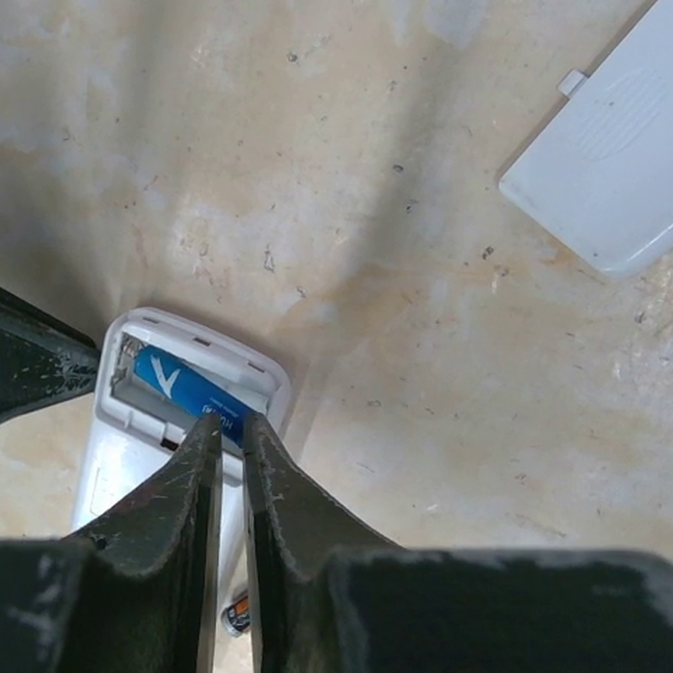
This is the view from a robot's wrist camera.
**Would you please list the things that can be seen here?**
I can see a white device with an open battery compartment, two batteries, a detached white cover, and dark gripper fingers.

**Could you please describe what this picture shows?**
A dark gripper is positioned over a white handheld device with its battery compartment open, on a mottled beige surface with a removed cover lying nearby.

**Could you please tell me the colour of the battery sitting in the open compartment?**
The battery in the open compartment is blue.

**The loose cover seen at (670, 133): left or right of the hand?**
right

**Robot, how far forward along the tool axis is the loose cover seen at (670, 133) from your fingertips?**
25 mm

